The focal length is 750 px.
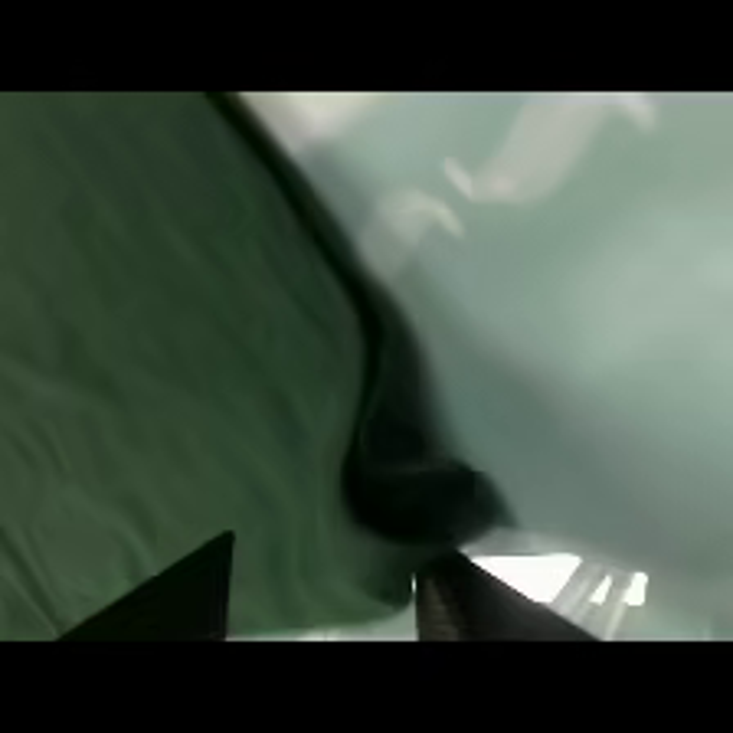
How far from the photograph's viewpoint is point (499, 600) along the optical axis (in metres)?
0.15

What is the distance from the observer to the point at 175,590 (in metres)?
0.15

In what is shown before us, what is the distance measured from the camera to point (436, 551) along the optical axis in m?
0.18

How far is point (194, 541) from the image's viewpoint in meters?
0.28

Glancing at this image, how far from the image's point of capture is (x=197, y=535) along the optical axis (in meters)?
0.28

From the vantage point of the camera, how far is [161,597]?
147mm
